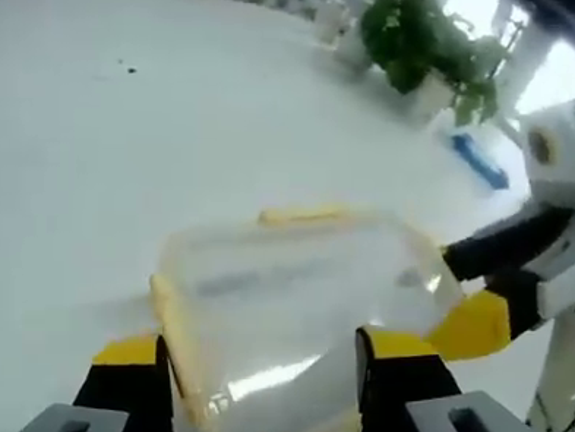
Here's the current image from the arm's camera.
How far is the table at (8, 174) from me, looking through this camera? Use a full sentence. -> Along the camera's viewing axis, the table at (8, 174) is 16.4 cm out.
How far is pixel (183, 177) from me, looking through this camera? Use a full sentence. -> Along the camera's viewing axis, pixel (183, 177) is 24.5 cm out.
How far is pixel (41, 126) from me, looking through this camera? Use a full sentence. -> Along the camera's viewing axis, pixel (41, 126) is 20.7 cm out.
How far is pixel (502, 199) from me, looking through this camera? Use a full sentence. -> Along the camera's viewing axis, pixel (502, 199) is 58.7 cm out.
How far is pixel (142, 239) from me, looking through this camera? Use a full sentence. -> Along the camera's viewing axis, pixel (142, 239) is 19.3 cm out.
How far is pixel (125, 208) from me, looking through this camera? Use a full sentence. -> Along the camera's viewing axis, pixel (125, 208) is 20.1 cm out.
